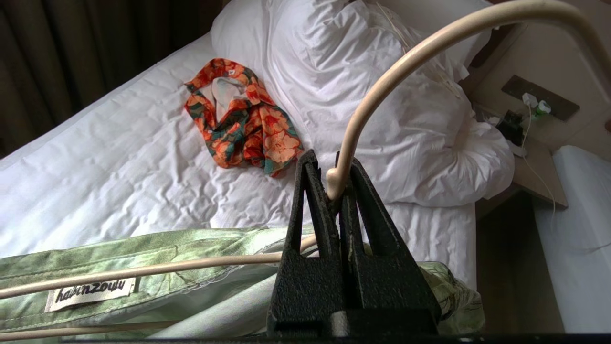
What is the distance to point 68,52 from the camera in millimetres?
1292

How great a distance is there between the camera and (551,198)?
1345 millimetres

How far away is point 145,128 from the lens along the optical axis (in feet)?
2.745

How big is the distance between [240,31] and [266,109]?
344 millimetres

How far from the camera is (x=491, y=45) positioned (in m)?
1.373

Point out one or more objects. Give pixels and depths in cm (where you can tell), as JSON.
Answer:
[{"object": "nightstand", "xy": [532, 161], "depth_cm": 149.2}, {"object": "collar label", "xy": [89, 292]}, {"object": "hanger", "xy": [381, 86]}]

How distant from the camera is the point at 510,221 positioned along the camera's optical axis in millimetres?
1724

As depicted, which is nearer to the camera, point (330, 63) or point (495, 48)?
point (330, 63)

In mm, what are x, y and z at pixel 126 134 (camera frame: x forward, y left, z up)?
(805, 473, 99)

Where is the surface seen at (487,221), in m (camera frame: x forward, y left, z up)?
(1.835, -1.083, -0.293)

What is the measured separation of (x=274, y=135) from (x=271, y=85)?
7.48 inches

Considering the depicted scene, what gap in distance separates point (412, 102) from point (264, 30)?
514mm

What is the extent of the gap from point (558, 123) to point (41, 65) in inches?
93.99

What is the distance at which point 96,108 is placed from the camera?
2.727ft

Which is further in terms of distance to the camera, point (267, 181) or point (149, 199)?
point (267, 181)

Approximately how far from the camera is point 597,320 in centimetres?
106.1

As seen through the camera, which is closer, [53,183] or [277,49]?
[53,183]

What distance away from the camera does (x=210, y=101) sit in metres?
0.926
